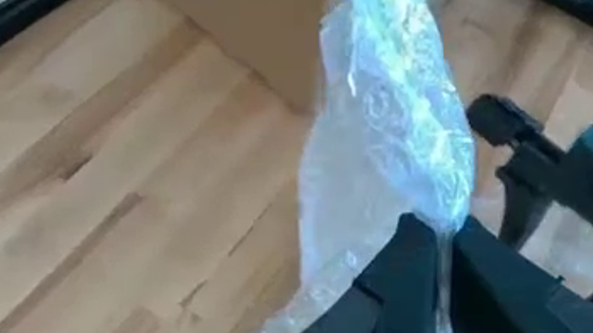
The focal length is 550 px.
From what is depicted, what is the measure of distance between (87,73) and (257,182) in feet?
0.596

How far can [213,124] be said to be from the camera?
1.606 feet

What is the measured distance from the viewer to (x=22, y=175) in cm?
45.9

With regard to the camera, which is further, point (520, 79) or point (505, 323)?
point (520, 79)

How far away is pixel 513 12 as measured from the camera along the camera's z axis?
22.99 inches

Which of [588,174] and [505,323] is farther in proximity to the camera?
[588,174]

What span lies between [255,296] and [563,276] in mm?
248

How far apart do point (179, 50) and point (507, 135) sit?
0.343 meters

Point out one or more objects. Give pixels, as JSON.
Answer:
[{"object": "bubble wrap", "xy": [393, 94]}]

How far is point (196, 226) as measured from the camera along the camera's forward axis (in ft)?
1.448

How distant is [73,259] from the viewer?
42.6cm

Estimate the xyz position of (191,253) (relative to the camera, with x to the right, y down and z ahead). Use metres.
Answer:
(-0.076, 0.065, 0.430)

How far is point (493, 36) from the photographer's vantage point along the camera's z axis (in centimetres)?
56.2

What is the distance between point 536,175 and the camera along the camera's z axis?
0.878 ft

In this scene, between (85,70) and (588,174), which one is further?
(85,70)

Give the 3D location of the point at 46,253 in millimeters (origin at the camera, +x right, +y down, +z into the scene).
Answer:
(-174, 62, 428)

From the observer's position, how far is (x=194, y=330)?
40.2 centimetres

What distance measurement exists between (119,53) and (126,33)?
0.084 ft
